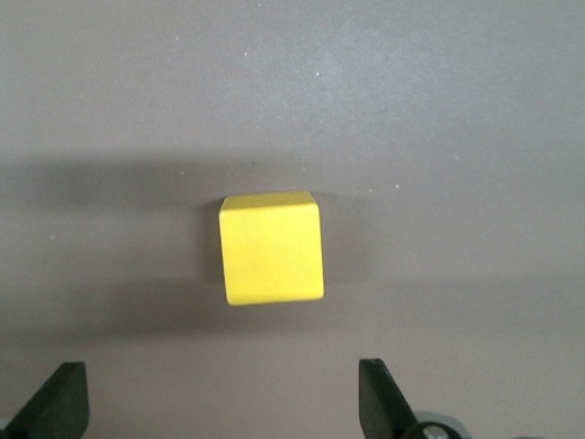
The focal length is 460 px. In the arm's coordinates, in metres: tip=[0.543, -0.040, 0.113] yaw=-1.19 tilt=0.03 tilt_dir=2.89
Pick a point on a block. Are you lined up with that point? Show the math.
Block: pixel (272, 247)
Spot straight below the gripper: (234, 302)
Error right in the image ≈ 0.019 m
Error up in the image ≈ 0.029 m
Image right, in the arm's axes = (cos(yaw), sin(yaw)) = (cos(-1.19), sin(-1.19)) = (0.372, -0.928)
Image up, in the arm's axes = (-sin(yaw), cos(yaw)) = (0.928, 0.372)
Move = error right × image right + error up × image up = 0.019 × (0.372, -0.928) + 0.029 × (0.928, 0.372) = (0.034, -0.007) m
Goal = tip + move = (0.543, -0.040) + (0.034, -0.007) = (0.577, -0.047) m
Distance to move = √(0.034² + (-0.007)²) = 0.035 m
Lined up (within 0.02 m)? 0.035 ≥ 0.02, so no
